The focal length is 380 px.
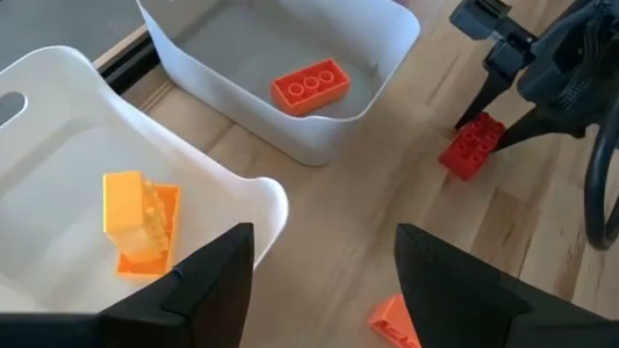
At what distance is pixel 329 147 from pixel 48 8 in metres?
1.686

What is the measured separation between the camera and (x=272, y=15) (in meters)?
0.381

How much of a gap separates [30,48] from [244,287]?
1694mm

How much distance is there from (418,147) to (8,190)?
0.332 metres

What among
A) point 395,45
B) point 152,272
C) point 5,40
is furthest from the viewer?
point 5,40

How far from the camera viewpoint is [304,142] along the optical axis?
0.285m

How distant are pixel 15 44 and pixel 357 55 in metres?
1.542

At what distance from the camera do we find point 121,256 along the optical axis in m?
0.236

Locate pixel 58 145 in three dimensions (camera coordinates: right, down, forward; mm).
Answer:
(-195, -22, 284)

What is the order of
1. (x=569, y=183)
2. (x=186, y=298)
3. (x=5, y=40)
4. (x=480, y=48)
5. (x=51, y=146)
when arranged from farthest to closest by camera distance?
(x=5, y=40) → (x=480, y=48) → (x=569, y=183) → (x=51, y=146) → (x=186, y=298)

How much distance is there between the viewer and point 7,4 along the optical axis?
1.430 meters

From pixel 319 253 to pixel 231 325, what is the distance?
8.36 inches

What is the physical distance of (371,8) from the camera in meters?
0.325

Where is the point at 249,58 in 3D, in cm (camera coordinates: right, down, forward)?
(-5.8, -11.0, 35.9)

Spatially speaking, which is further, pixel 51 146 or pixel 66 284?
pixel 51 146

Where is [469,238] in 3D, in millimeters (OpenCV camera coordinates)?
(133, 54, 315)

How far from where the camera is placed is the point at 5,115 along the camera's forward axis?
247 millimetres

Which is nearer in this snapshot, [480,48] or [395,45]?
[395,45]

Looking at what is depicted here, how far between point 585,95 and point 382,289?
200 mm

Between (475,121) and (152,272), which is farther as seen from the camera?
(475,121)

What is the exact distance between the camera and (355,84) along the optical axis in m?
0.369

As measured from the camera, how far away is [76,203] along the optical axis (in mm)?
269

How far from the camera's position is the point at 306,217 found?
0.980 ft
